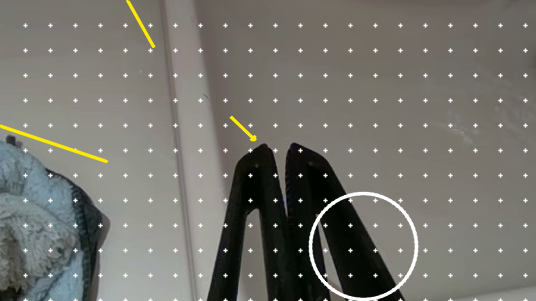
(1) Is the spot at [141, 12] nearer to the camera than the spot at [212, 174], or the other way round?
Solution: The spot at [212, 174]
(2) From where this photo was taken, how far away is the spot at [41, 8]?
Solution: Roughly 396 millimetres
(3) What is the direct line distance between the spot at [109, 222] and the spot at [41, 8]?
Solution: Roughly 201 millimetres
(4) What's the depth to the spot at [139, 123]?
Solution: Roughly 324 millimetres
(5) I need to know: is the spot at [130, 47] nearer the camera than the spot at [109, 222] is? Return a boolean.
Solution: False
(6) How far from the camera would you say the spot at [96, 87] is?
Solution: Roughly 344 millimetres
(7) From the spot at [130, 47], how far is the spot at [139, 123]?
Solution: Roughly 72 millimetres
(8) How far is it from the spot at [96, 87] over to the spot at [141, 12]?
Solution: Roughly 80 millimetres
